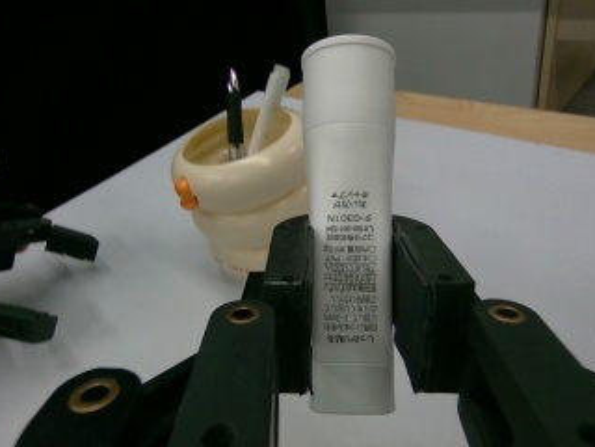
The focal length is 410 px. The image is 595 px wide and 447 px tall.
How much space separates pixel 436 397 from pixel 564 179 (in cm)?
20.5

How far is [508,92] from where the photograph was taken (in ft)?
4.466

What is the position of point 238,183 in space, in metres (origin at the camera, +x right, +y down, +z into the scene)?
(-0.034, -0.024, 0.241)

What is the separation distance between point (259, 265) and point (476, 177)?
0.193 meters

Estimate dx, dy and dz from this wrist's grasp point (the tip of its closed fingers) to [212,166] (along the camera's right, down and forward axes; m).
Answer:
(-0.064, -0.041, 0.136)

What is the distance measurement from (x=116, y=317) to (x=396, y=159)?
0.910 ft

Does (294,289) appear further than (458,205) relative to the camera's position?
No

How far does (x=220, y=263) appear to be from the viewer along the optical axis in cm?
30.1

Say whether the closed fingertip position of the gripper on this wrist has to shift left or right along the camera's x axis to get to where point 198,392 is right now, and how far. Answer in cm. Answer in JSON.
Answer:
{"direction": "left", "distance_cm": 2.6}

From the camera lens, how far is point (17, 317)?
0.269 meters

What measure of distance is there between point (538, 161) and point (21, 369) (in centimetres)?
43.0

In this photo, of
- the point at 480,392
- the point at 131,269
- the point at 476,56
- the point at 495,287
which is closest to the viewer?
the point at 480,392

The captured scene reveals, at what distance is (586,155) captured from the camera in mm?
314

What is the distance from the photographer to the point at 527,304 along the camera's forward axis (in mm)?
231

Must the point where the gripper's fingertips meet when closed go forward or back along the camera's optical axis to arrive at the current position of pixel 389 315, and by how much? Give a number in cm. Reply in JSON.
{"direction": "back", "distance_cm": 2.4}

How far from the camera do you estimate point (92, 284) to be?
0.358m

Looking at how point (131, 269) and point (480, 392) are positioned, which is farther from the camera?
point (131, 269)

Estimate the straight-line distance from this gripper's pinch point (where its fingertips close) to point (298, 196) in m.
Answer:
0.152

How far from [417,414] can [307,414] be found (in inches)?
2.27

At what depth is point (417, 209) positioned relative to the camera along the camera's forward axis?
0.319 m

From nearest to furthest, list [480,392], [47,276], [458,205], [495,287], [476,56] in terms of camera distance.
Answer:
[480,392] < [495,287] < [458,205] < [47,276] < [476,56]

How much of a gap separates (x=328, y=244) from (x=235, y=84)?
235mm

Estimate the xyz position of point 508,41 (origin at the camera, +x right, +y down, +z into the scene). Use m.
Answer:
(0.681, -0.586, 1.269)

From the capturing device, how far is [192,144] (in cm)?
29.6

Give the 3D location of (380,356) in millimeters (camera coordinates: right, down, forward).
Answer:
(18, 29, 88)

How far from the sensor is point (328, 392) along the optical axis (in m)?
0.089

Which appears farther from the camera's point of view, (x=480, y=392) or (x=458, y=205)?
(x=458, y=205)
